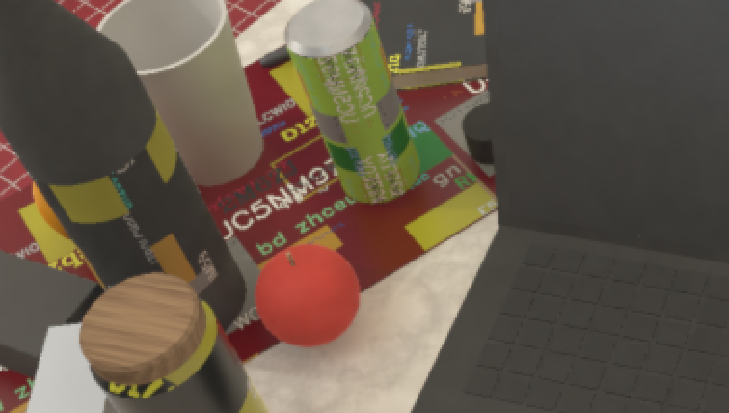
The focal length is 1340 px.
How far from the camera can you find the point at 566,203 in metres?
0.791

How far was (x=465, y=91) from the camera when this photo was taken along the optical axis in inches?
36.49

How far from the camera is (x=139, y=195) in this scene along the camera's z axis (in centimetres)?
74.5

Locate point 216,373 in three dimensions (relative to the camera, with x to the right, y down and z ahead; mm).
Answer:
(-73, 83, 678)

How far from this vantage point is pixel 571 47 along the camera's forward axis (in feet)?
2.419

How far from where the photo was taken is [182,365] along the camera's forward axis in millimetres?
663

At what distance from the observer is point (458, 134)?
900 millimetres

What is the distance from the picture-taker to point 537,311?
76.9 centimetres

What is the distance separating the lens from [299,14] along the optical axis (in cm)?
80.6

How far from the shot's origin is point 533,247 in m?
0.802
